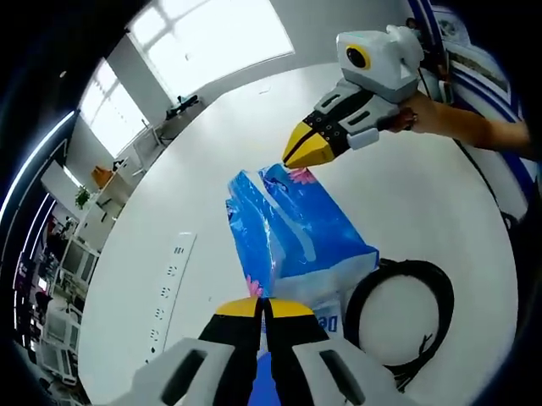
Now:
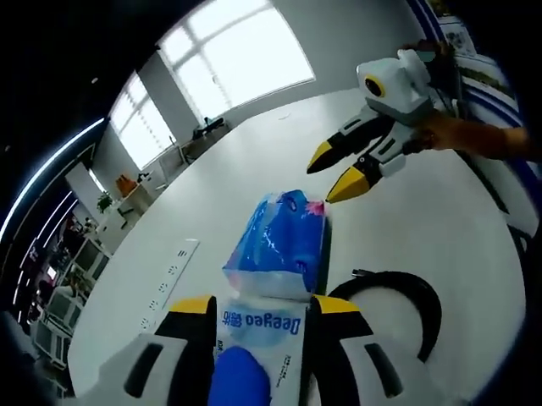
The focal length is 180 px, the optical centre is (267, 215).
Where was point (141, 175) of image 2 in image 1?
[115, 163]
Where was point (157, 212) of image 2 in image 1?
[139, 204]
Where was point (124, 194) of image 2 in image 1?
[100, 186]
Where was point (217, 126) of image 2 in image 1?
[191, 104]
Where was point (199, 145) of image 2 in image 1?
[174, 124]
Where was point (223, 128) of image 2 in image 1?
[197, 105]
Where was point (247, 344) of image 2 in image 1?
hidden
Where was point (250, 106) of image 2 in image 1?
[225, 81]
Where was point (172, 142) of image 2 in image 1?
[145, 125]
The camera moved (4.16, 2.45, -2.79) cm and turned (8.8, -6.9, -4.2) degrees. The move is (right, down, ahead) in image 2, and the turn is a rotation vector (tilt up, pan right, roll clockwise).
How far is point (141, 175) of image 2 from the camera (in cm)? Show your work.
Same point in image 1: (115, 163)
Lens distortion: too large to triangulate
Depth by eye ≈ 286.4 cm
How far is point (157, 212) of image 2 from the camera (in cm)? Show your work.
Same point in image 1: (139, 204)
Lens distortion: too large to triangulate
Depth by eye ≈ 65.1 cm
